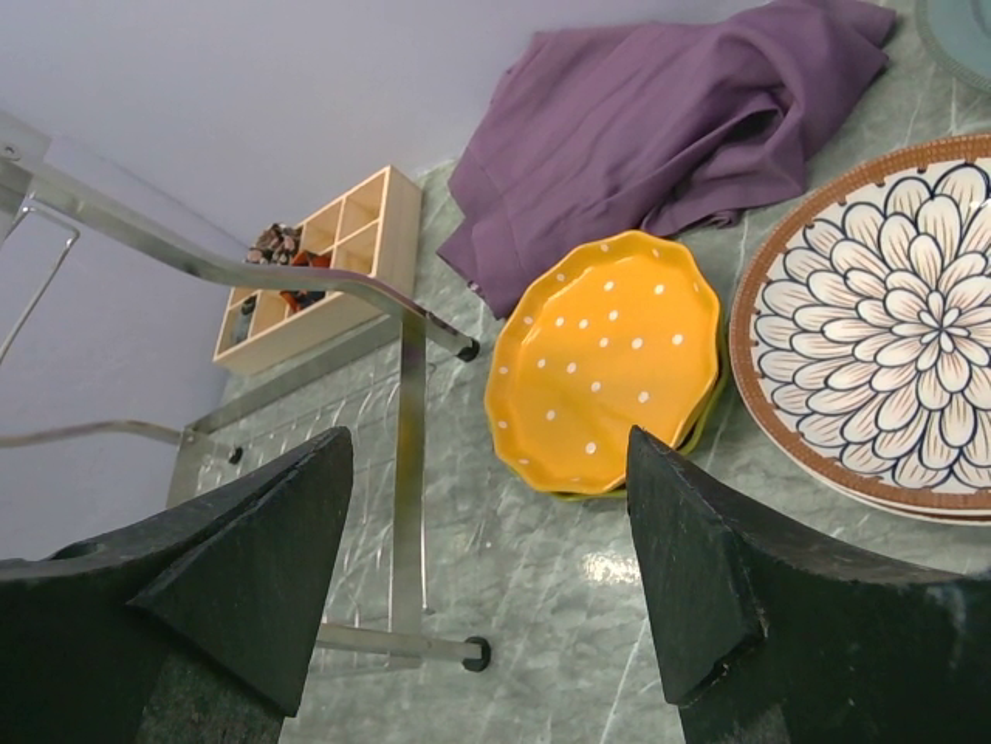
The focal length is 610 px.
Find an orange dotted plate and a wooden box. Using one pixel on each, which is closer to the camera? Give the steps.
Orange dotted plate: pixel (607, 349), depth ≈ 43.8 cm
Wooden box: pixel (366, 228), depth ≈ 67.3 cm
Compare the depths: 43.8 < 67.3
Closer: orange dotted plate
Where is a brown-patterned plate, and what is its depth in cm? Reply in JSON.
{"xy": [861, 321], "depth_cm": 34.6}
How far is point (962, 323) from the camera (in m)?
0.32
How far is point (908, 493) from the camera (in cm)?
28.2
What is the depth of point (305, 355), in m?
0.75
